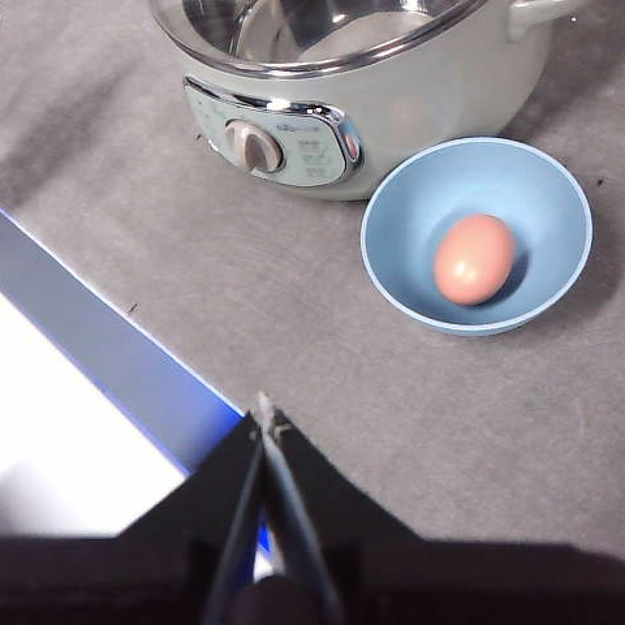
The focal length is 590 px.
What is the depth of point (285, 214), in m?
0.437
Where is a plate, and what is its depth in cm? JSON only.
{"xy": [399, 267], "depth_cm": 37.1}
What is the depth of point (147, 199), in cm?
48.3
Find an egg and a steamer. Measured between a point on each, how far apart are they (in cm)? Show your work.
Egg: at (475, 258), depth ≈ 33.4 cm
Steamer: at (412, 98), depth ≈ 31.5 cm
Offset in the image plane ≈ 9.4 cm
Depth offset = 33.4 - 31.5 = 1.9 cm
Distance = √(offset in the image plane² + depth offset²) = √(9.4² + 1.9²) = 9.6 cm
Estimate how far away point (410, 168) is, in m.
0.354
